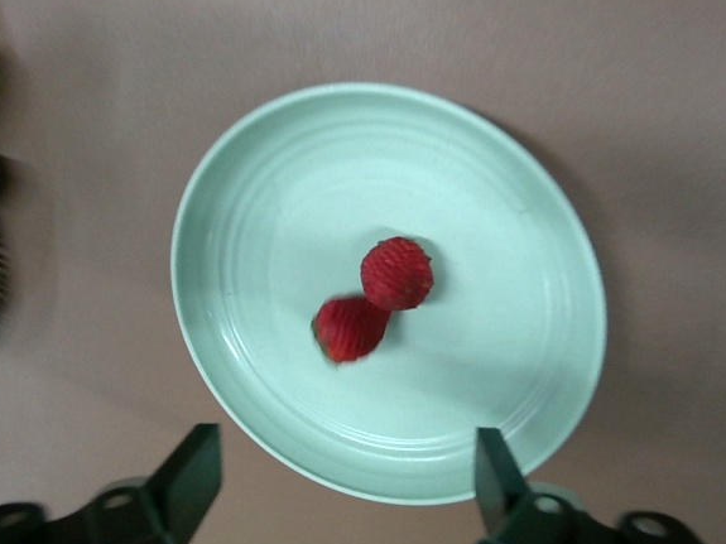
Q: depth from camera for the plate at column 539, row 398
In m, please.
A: 0.211 m
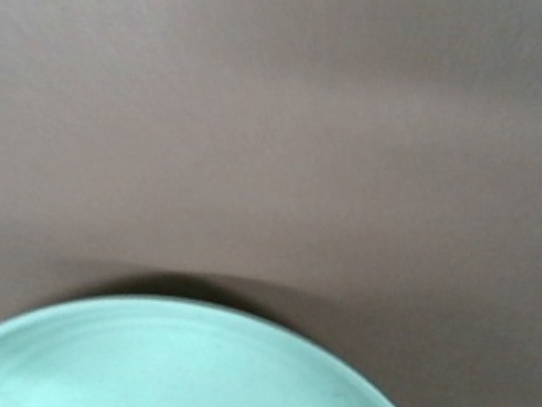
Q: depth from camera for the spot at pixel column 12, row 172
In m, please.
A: 0.220 m
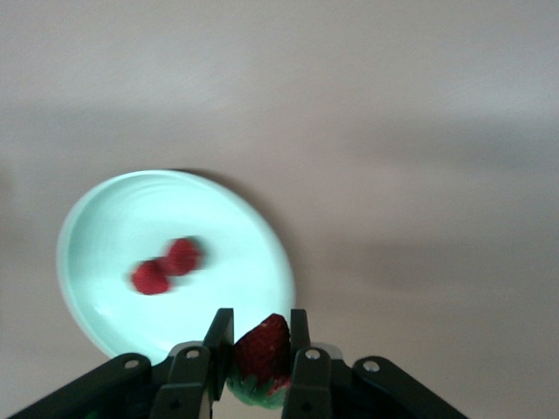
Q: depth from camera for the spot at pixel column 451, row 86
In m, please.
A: 0.234 m
